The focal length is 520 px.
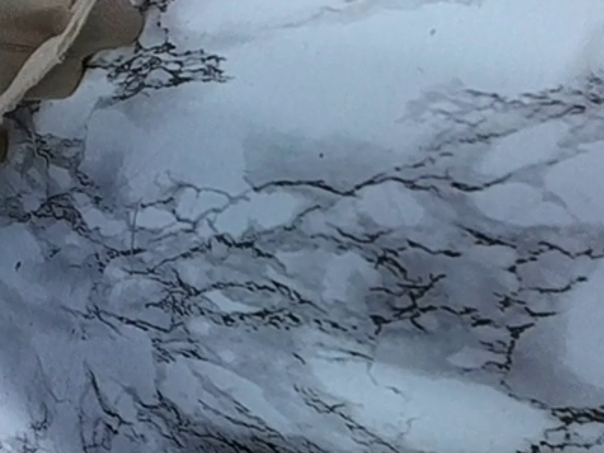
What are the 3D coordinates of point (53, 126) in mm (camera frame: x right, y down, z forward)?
(-124, -51, 238)

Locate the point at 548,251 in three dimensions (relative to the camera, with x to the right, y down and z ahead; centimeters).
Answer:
(7.0, 0.6, 13.6)

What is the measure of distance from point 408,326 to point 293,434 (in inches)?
2.09

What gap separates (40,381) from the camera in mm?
222

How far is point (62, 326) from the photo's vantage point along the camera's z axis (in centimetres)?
21.7

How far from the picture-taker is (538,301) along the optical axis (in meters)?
0.135

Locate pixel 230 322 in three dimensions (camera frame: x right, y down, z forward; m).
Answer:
(-0.025, 0.033, 0.178)

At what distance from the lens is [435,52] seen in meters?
0.158

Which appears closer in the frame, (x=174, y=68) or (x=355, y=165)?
(x=355, y=165)

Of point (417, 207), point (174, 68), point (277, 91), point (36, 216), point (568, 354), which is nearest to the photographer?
point (568, 354)

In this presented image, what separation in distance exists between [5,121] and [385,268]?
0.233m

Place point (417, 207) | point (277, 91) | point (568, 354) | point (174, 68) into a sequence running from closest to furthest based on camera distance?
point (568, 354), point (417, 207), point (277, 91), point (174, 68)

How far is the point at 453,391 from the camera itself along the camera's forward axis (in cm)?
14.2

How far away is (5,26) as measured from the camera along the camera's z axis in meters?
0.227

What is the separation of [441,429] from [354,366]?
3.3 cm

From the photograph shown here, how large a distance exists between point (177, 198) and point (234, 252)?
3.5cm

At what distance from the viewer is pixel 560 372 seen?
0.130m

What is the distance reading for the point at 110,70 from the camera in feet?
0.736

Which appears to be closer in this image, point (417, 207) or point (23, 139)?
point (417, 207)

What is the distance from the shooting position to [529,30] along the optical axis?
14.6 cm

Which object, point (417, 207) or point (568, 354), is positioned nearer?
point (568, 354)

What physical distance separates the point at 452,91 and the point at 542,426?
0.104 metres

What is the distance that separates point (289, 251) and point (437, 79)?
0.241ft
